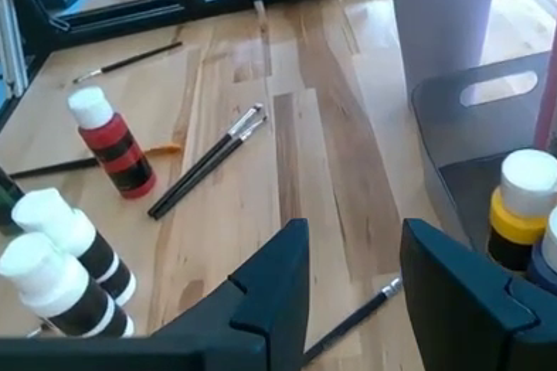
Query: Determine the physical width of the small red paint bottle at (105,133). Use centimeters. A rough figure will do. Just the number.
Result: 3
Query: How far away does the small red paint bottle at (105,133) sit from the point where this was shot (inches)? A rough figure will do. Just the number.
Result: 14
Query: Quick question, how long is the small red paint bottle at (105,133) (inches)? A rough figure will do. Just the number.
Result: 4
